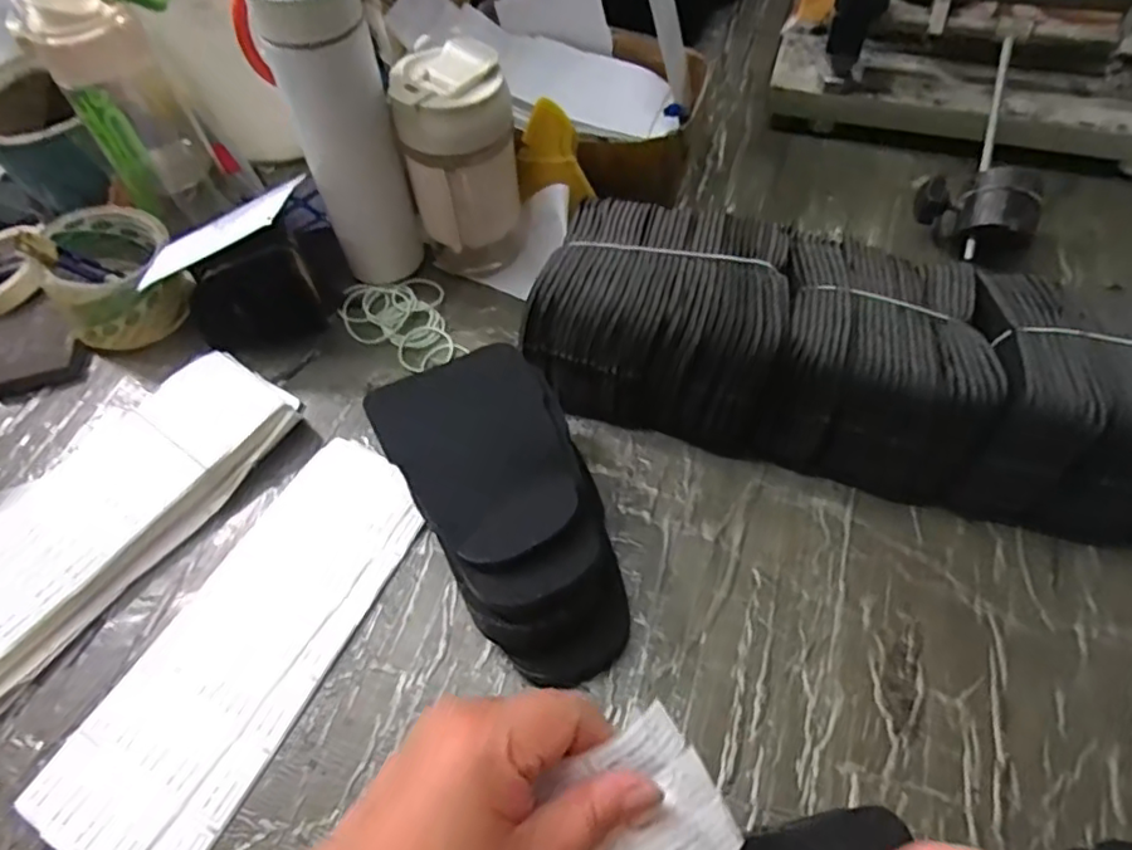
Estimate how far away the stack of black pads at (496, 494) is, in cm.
42.3
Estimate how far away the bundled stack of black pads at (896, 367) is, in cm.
45.3
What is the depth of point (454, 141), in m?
0.494
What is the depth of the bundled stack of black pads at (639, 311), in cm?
48.2
